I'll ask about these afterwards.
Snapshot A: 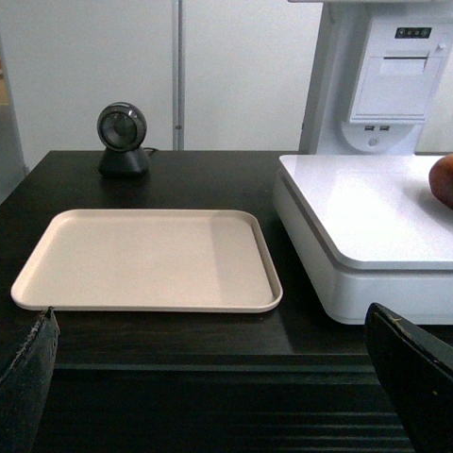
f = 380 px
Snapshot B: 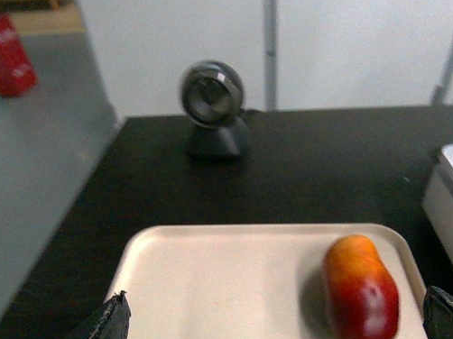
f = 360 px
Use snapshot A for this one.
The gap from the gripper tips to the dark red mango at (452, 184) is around 42.2 centimetres.
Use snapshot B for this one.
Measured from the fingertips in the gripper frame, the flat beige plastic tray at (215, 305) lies 3.4 centimetres left, 18.2 centimetres down and 18.9 centimetres forward.
